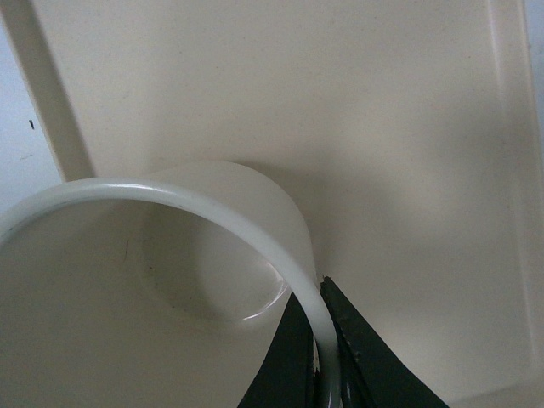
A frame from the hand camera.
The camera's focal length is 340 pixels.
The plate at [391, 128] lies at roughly 16.3 cm from the camera.
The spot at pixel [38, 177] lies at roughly 16.3 cm from the camera.
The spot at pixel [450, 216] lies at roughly 17.2 cm from the camera.
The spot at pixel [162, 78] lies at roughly 15.7 cm from the camera.
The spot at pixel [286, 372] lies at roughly 6.4 cm from the camera.
